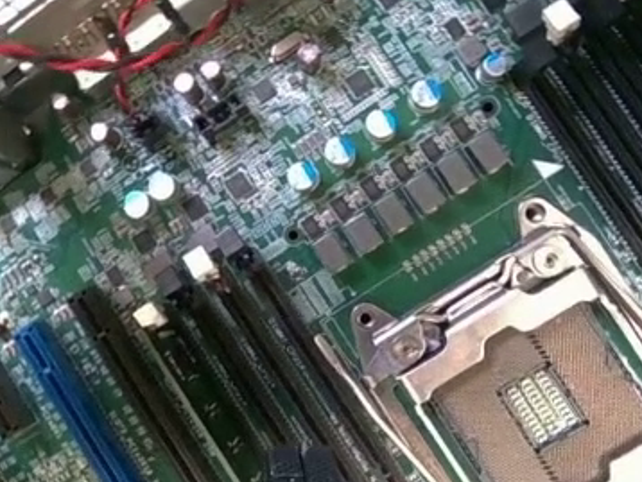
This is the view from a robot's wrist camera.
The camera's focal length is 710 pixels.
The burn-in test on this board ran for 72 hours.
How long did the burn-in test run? 72 hours
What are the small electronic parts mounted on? A green circuit board
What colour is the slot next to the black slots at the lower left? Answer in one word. Blue
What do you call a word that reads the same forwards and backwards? A palindrome
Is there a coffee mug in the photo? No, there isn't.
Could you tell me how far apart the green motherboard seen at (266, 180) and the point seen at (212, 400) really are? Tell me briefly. Straight line: 6.7 cm.
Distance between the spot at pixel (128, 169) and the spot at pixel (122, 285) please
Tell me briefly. Best guess: 3.6 cm.
